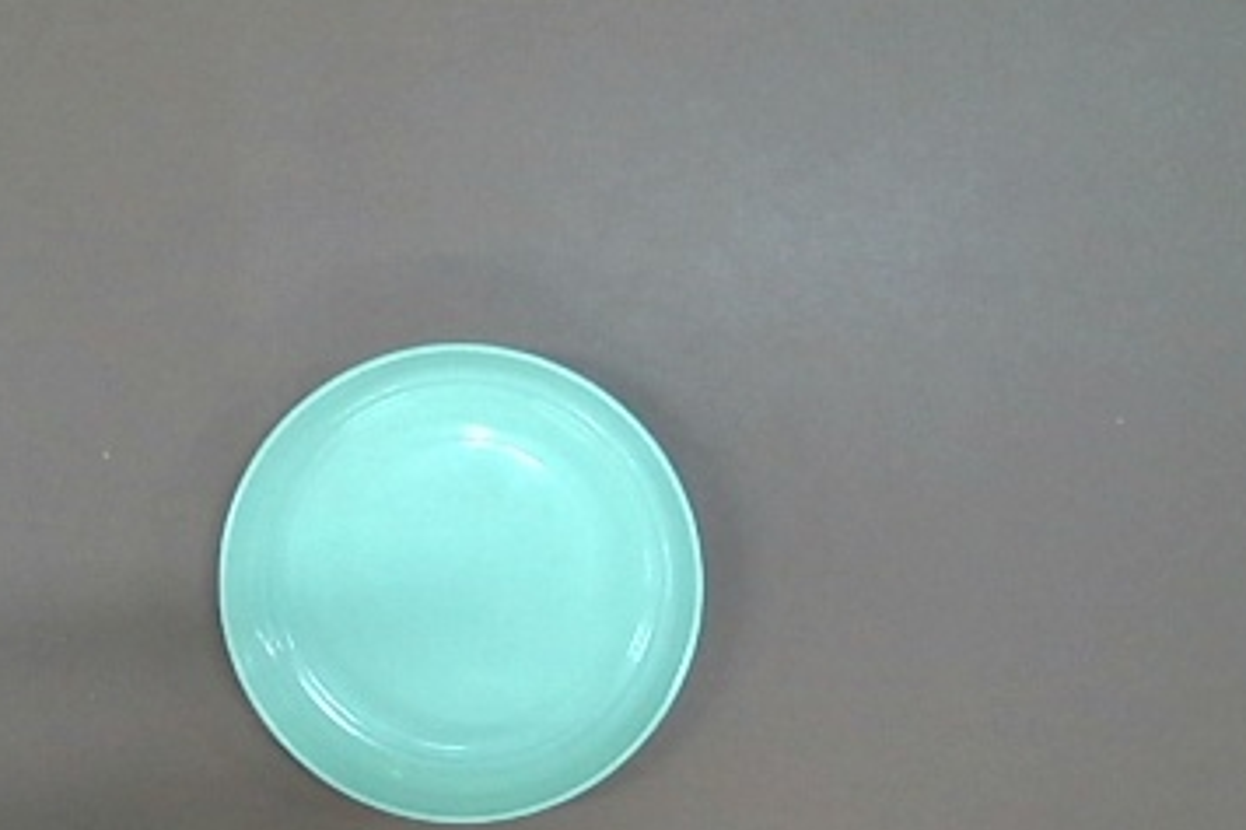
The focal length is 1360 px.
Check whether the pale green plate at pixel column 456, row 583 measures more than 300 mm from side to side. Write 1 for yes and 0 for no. 0
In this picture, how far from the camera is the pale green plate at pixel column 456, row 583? 573 mm.
